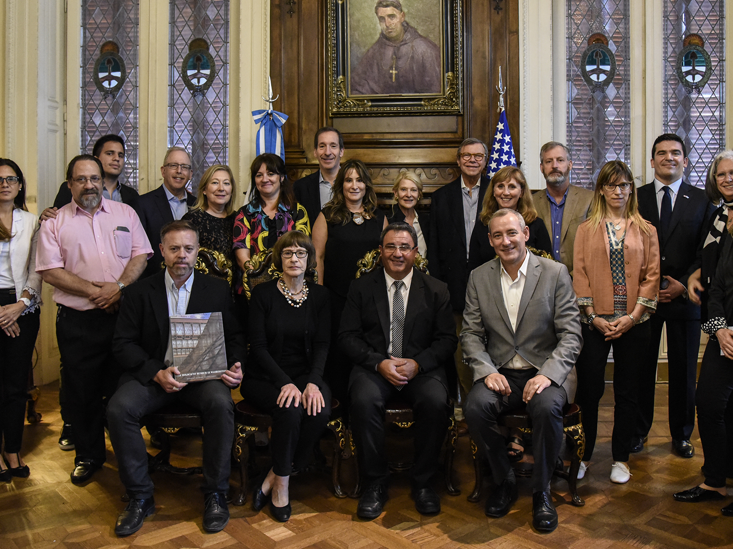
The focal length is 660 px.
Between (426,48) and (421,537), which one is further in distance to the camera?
(426,48)

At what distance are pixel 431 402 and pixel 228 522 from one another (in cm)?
106

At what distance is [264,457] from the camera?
12.3 feet

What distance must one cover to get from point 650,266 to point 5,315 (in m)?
3.31

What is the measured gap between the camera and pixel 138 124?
6093 millimetres

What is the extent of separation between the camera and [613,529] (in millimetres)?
2803

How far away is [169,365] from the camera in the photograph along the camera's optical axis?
3167 millimetres

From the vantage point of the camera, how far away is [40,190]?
5699 millimetres

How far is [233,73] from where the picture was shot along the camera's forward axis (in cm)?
594

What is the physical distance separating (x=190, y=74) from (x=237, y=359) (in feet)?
12.2

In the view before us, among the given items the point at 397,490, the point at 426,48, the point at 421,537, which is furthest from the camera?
the point at 426,48

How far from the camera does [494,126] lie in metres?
5.58

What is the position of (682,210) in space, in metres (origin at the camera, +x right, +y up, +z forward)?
(1.78, 0.36, 3.64)

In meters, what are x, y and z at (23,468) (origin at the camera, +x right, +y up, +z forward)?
(-1.83, -1.04, 3.57)

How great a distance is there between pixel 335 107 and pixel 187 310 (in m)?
3.04

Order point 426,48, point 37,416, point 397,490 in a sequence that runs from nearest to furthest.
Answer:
point 397,490
point 37,416
point 426,48

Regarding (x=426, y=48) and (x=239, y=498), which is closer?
(x=239, y=498)

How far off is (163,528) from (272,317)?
106 cm

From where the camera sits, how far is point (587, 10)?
5726 millimetres

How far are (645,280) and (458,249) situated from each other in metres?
1.07

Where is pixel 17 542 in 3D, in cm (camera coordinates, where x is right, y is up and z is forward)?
(-146, -113, 281)

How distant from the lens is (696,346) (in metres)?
3.63

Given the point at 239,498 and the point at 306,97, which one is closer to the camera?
the point at 239,498
